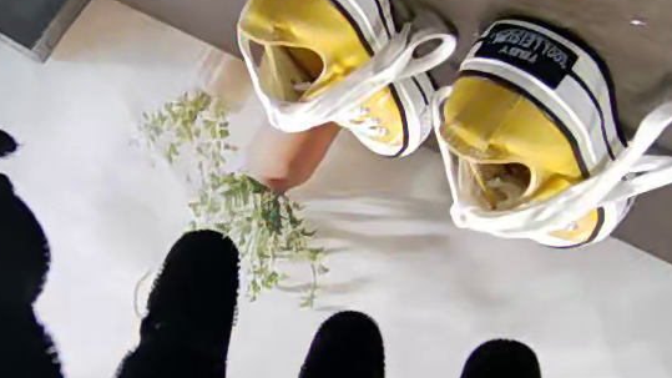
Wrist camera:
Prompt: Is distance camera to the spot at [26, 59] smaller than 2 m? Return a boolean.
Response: True

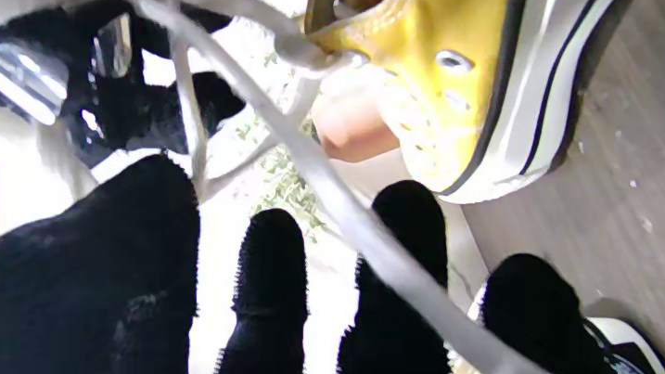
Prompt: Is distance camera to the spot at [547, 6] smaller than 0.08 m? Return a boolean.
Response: False

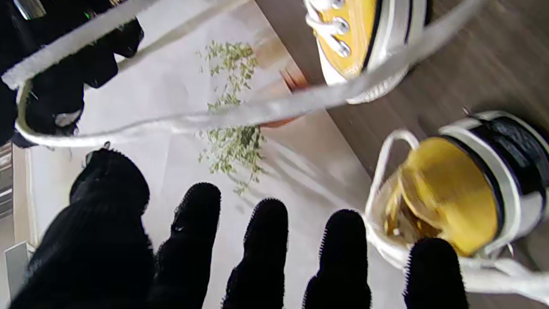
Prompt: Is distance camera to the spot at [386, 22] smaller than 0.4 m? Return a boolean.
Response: True

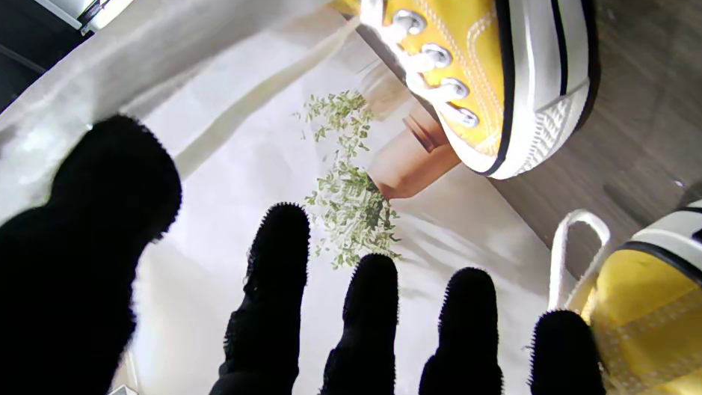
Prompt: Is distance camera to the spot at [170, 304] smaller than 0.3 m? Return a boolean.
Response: False

